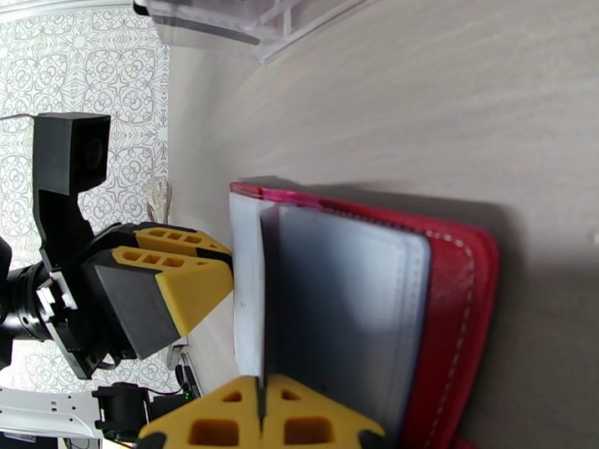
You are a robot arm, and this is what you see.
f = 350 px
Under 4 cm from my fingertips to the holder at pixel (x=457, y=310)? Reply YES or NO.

NO.

